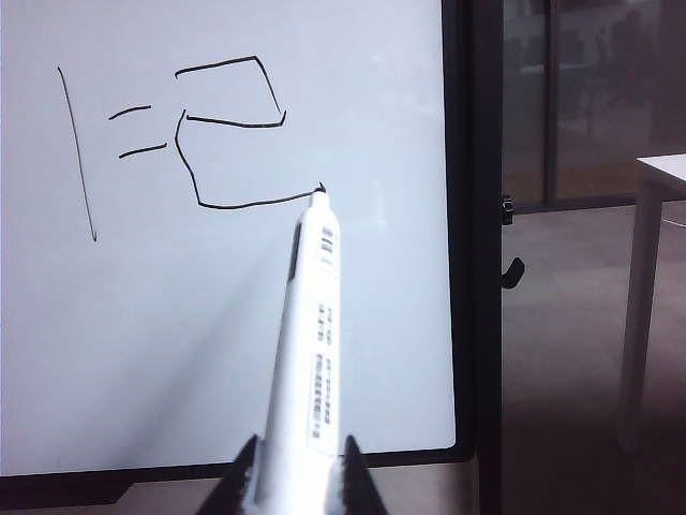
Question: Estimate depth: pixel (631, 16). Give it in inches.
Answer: Approximately 102.3 inches

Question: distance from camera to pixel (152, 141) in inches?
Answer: Approximately 14.1 inches

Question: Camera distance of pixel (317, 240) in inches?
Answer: Approximately 6.0 inches

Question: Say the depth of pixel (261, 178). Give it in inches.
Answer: Approximately 14.5 inches

